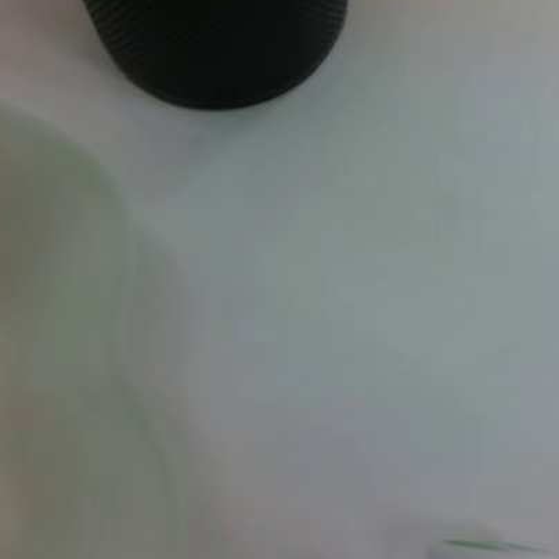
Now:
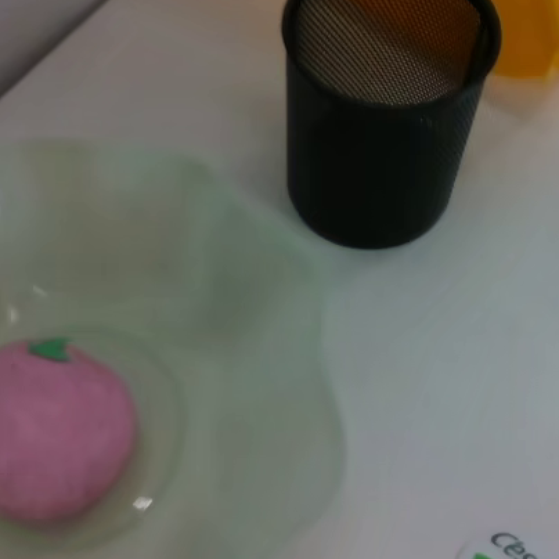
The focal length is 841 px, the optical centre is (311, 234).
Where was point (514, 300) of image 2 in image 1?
[454, 159]
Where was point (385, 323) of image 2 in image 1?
[269, 220]
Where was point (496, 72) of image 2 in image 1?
out of view
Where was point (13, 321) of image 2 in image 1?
out of view
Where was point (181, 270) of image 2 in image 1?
out of view
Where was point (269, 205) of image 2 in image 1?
[76, 55]
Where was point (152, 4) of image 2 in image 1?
out of view
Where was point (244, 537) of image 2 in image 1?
out of view
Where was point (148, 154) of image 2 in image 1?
out of view
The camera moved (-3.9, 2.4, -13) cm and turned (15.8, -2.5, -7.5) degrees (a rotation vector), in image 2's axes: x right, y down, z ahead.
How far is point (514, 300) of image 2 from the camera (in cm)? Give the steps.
Same point in image 1: (454, 159)
Lens distortion: small
With the camera's turn undone = (454, 159) rotated by (-15.8, 2.5, 7.5) degrees = (488, 415)
Shift in y = 415 − 300 = 115 px
Pixels from centre = 415 − 234 = 181 px
Depth = (focal length × move down − pixels from centre × move ahead) / shift = (841 × 2.4 − 181 × (-13)) / 115 = (2018.4 − (-2353)) / 115 = 4371.4 / 115 = 38.0 cm
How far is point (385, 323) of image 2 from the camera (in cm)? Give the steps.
Same point in image 1: (269, 220)
Lens distortion: small
With the camera's turn undone = (269, 220) rotated by (-15.8, 2.5, 7.5) degrees = (292, 453)
Shift in y = 453 − 323 = 130 px
Pixels from centre = 453 − 234 = 219 px
Depth = (focal length × move down − pixels from centre × move ahead) / shift = (841 × 2.4 − 219 × (-13)) / 130 = (2018.4 − (-2847)) / 130 = 4865.4 / 130 = 37.4 cm
